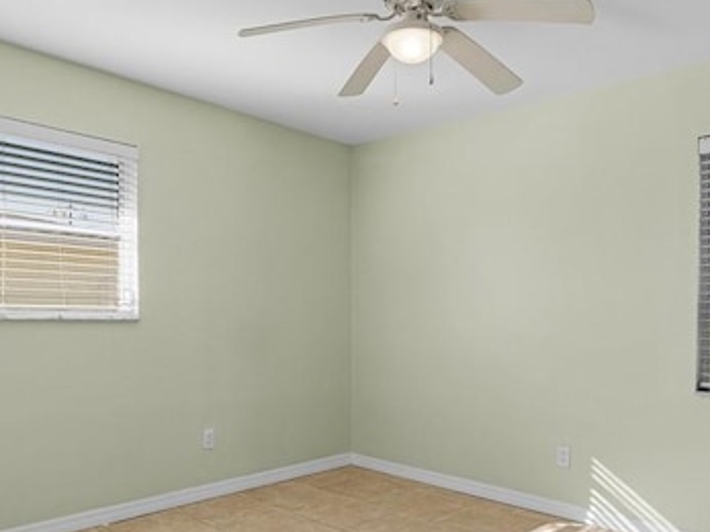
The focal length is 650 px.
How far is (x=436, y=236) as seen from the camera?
179 inches

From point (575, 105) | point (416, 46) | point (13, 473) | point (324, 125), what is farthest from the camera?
point (324, 125)

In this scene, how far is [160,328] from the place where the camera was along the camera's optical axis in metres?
3.82

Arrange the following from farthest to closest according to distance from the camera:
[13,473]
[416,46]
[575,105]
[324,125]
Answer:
[324,125] → [575,105] → [13,473] → [416,46]

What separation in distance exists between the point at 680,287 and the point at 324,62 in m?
2.19

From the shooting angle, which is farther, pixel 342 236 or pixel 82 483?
pixel 342 236

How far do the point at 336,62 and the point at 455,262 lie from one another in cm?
161

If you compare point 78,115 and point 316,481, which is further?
point 316,481

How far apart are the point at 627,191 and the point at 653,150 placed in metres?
0.24

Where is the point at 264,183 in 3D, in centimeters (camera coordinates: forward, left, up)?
(448, 62, 55)

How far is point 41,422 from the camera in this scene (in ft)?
10.7

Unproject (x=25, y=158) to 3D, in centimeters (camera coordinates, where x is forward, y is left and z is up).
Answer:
(336, 169, 54)

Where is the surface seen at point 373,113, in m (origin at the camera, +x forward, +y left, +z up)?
(4.32, -0.12, 0.97)

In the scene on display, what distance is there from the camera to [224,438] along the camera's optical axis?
411cm

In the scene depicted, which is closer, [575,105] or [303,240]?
[575,105]

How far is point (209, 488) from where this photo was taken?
3.98 metres

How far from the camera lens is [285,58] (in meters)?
3.42

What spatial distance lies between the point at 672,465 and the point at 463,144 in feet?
7.68

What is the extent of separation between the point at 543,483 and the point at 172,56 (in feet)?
10.5

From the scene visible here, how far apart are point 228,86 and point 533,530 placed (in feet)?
10.1

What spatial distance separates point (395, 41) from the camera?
8.12ft

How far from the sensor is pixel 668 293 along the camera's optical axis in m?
3.45

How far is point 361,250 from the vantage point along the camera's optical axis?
4.99m
